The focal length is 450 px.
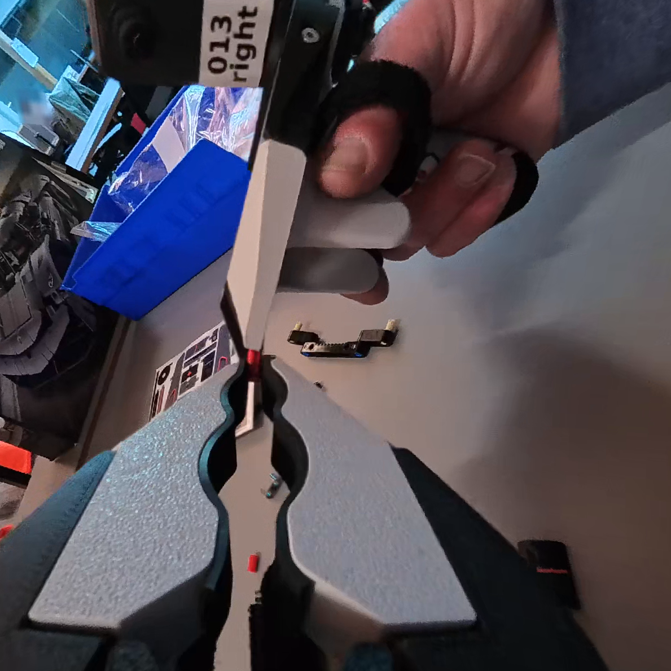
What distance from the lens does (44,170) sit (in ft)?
2.110

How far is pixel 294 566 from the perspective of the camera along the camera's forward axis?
6.6 cm

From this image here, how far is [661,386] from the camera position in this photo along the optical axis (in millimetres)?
196

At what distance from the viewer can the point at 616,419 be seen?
197 mm

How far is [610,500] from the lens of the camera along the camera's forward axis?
0.594ft

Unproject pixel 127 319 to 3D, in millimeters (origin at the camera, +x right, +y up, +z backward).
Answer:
(-303, 22, -620)

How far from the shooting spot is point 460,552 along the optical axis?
73 millimetres

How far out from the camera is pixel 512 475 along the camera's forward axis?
0.205 meters

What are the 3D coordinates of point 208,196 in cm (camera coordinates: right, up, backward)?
(-12.9, 13.1, -45.2)

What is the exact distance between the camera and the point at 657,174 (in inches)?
9.87

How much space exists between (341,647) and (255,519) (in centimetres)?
23.0

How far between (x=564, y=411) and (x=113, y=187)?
638mm

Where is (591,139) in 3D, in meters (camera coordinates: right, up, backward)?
(0.127, 0.097, -0.287)

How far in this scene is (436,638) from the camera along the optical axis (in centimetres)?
5.9

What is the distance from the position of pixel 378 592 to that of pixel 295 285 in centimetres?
13.3
